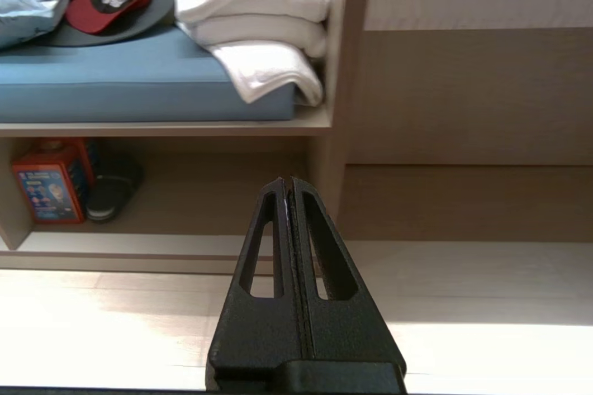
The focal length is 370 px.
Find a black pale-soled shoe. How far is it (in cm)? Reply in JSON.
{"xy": [118, 176], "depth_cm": 107.2}
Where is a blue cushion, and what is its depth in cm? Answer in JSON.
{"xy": [151, 79], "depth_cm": 67.6}
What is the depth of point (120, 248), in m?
0.935
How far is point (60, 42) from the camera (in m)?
0.805
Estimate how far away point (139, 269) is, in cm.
95.3
